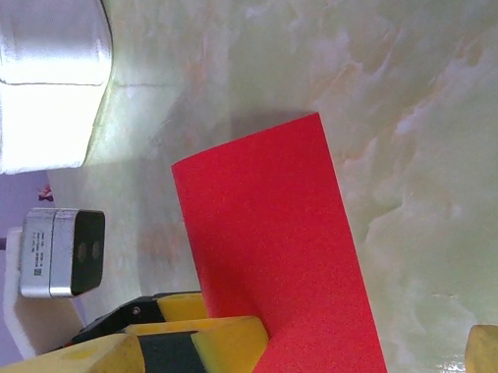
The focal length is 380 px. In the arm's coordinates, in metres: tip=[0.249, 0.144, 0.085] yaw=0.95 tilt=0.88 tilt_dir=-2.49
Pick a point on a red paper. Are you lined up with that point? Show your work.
Red paper: pixel (270, 238)
Going straight down, the gripper lands at: (453, 268)
Gap right in the image ≈ -0.086 m
Gap up in the image ≈ -0.002 m
Image right, in the arm's axes = (cos(yaw), sin(yaw)) = (cos(0.95), sin(0.95)) = (0.582, 0.813)
Image up, in the arm's axes = (-sin(yaw), cos(yaw)) = (-0.813, 0.582)
Move = gap right × image right + gap up × image up = -0.086 × (0.582, 0.813) + (-0.002) × (-0.813, 0.582) = (-0.048, -0.071) m
Target = tip + move = (0.249, 0.144) + (-0.048, -0.071) = (0.201, 0.073) m
Distance to move = √((-0.048)² + (-0.071)²) = 0.086 m
Lined up (within 0.02 m)? 0.086 ≥ 0.02, so no
